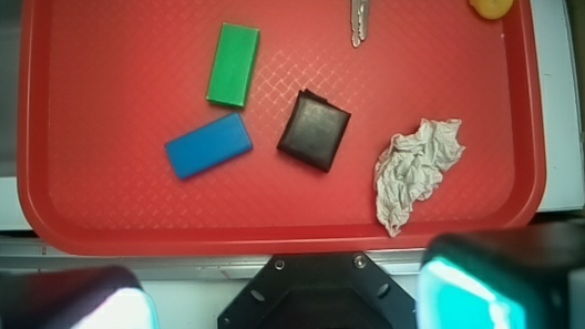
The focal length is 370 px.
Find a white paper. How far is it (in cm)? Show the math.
Position in the image: (410, 170)
Endpoints: (377, 211), (447, 120)
Size in the image = sqrt((447 - 377)^2 + (211 - 120)^2) = 115 px
True size: about 9.0 cm
Depth = focal length * true size / size in the image = 370 * 9.0 / 115 = 29.0 cm
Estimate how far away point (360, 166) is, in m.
0.29
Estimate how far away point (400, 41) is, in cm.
29.7
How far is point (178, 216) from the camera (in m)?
0.29
